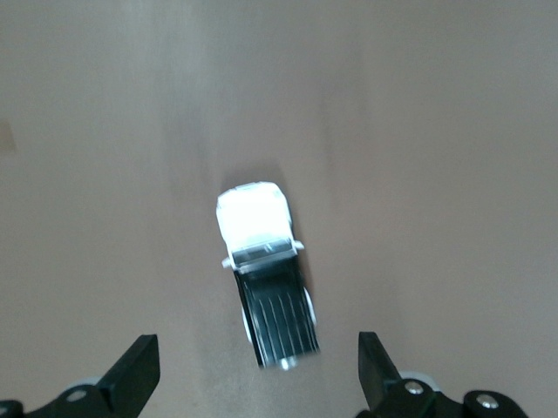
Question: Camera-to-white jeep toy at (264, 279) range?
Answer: ~23.3 centimetres

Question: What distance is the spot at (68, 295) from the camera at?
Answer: ~25.3 centimetres

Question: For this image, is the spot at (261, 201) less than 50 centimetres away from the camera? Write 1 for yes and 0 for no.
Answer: 1

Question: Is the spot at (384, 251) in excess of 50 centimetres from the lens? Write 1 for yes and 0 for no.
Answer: 0

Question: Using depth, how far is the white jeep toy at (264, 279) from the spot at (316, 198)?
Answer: ~7.8 centimetres

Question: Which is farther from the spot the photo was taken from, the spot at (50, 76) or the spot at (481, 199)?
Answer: the spot at (481, 199)

